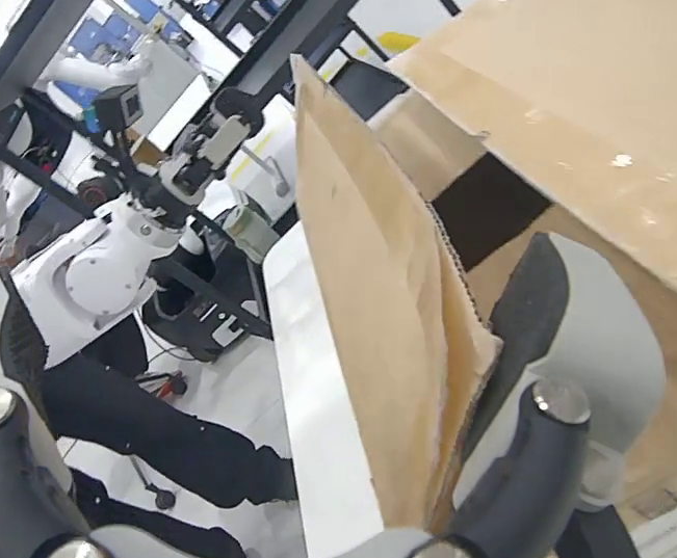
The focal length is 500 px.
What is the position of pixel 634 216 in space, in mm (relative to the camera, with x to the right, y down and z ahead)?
(106, -21, 192)

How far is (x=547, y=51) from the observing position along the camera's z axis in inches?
10.89

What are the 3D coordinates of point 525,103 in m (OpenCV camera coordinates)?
(0.094, -0.086, 0.261)

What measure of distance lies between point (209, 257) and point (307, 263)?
1080 mm

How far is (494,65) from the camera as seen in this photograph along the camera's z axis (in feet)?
0.979

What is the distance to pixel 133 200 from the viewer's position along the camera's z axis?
49.5cm

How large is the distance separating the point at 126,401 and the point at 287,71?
691mm

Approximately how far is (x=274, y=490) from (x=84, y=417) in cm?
45.9

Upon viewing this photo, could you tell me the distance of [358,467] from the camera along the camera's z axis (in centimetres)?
44.6

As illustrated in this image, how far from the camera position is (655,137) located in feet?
0.674

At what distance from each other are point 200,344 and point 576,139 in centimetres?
166.7

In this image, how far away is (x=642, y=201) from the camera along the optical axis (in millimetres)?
194

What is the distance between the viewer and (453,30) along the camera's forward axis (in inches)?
14.22

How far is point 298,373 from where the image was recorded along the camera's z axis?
564 mm

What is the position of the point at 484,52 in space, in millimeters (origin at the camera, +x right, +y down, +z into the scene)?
(90, -138, 315)

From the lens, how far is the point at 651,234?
0.185 meters
